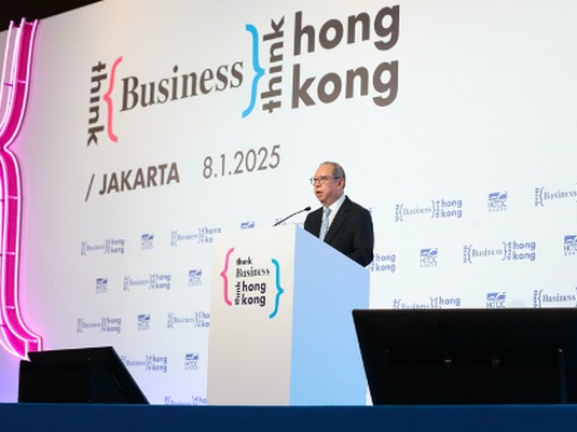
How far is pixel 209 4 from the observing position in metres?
7.95

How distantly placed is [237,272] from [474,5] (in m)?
2.71

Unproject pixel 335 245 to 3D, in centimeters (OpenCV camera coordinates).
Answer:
(24, 15, 552)

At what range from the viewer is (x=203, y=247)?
7.63 m

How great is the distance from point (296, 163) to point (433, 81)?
44.7 inches

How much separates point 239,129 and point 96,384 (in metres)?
4.10

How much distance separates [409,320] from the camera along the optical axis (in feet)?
8.32

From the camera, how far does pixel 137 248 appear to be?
8.10m

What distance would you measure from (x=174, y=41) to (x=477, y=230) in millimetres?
3090

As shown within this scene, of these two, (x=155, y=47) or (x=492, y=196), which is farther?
(x=155, y=47)

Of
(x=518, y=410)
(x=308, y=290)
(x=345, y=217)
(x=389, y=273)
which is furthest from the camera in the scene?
(x=389, y=273)

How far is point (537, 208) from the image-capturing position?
5943mm

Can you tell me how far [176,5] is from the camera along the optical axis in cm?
821

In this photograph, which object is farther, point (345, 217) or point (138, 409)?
point (345, 217)

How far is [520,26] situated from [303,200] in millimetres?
1816

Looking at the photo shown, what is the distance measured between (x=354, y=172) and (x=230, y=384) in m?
2.55

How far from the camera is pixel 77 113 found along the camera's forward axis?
28.6 ft

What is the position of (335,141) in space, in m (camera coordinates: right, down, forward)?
(0.31, -0.48, 6.95)

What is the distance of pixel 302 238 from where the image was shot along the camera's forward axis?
4.44 m

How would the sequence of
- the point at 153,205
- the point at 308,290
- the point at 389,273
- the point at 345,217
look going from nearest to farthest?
the point at 308,290
the point at 345,217
the point at 389,273
the point at 153,205

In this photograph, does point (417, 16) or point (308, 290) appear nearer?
point (308, 290)

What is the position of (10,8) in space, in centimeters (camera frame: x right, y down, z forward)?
(-256, -191, 1002)

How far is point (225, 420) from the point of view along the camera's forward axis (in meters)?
2.01
